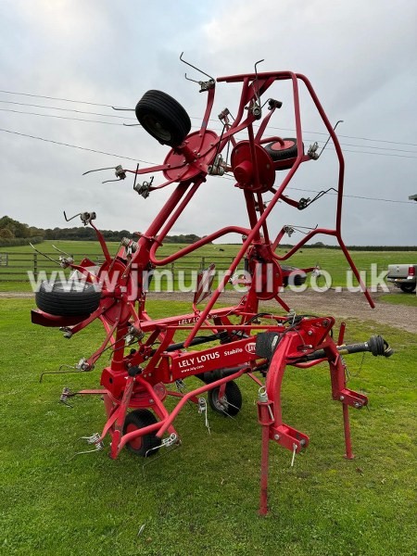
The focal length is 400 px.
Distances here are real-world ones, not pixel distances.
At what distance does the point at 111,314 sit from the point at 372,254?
168 feet

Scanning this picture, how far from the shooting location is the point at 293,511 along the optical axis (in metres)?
3.38

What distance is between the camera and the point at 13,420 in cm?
506

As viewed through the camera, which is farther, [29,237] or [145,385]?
[29,237]

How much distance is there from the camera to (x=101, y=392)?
15.7 feet

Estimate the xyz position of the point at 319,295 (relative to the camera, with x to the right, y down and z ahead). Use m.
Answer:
(5.10, 0.79, 18.42)

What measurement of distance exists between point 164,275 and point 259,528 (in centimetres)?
2111

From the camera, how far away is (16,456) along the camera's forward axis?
13.8 ft

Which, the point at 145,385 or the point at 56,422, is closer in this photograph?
the point at 145,385

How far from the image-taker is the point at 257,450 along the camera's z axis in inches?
174

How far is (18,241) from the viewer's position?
126 ft

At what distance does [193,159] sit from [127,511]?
3389 millimetres

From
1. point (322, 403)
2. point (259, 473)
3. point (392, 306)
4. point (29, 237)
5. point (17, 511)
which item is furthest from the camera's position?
point (29, 237)

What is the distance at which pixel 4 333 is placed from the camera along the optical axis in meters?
9.52

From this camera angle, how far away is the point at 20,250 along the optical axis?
35.5 m

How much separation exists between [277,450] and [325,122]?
3.48 metres

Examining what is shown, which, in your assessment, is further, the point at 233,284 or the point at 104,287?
the point at 233,284

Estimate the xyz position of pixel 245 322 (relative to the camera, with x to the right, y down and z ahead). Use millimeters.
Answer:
(476, 584, 5195)

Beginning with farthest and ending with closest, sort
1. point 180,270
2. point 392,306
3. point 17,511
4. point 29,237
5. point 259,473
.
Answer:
point 29,237 → point 180,270 → point 392,306 → point 259,473 → point 17,511

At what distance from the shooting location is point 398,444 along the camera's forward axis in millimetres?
4496

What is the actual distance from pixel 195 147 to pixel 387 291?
58.7 feet

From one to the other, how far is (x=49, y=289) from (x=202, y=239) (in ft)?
5.24

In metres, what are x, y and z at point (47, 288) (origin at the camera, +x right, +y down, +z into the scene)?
(-1.50, 0.10, 3.74)
